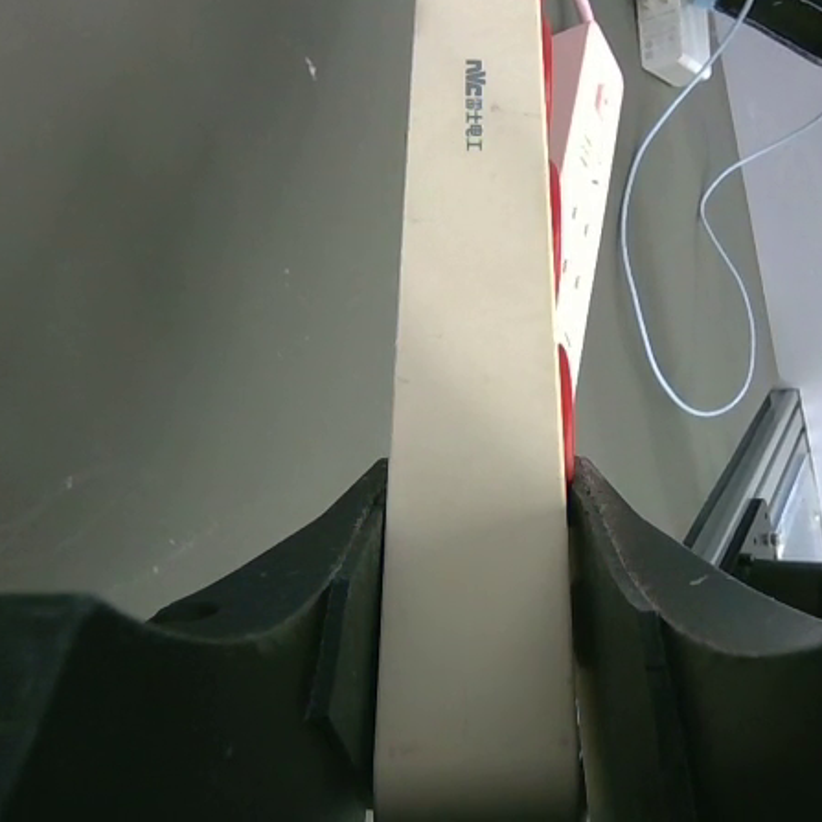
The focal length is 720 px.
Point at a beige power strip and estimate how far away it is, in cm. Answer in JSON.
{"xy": [475, 725], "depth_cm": 9.8}
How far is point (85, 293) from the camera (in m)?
0.17
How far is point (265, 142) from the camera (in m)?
0.21
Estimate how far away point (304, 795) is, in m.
0.07
